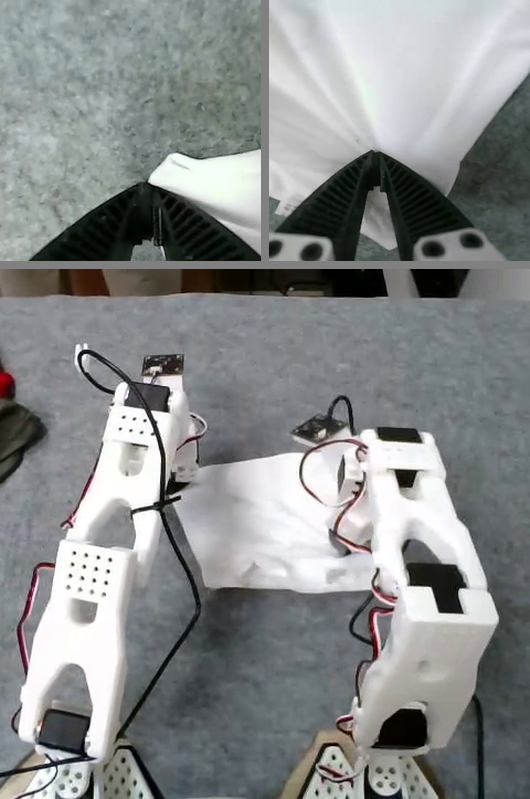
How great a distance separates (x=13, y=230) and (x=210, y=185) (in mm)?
64

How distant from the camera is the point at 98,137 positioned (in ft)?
0.36

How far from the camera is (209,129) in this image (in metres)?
0.10

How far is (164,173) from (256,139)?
0.03 meters

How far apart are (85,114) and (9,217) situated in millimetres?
44

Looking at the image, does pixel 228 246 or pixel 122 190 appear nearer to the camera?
pixel 228 246

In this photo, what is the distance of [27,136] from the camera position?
0.11 metres

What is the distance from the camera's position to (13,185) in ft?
0.39

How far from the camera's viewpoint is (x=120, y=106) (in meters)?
0.10

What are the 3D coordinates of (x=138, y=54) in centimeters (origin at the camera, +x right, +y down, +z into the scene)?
(0.2, -2.0, 9.8)

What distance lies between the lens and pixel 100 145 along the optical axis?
0.362ft

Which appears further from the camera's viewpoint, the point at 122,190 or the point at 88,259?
the point at 122,190

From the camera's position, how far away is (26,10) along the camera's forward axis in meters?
0.10

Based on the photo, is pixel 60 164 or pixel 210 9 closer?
pixel 210 9

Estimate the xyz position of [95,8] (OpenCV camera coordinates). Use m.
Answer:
(-0.009, -0.030, 0.095)

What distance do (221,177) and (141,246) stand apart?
3.6 cm

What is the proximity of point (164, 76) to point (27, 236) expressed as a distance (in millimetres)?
68

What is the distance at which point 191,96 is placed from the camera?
0.334ft

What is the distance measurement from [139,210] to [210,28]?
0.183 ft

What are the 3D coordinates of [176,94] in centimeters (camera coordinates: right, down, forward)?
(1.2, -1.0, 10.2)

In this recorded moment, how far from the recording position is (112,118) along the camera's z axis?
0.349 ft
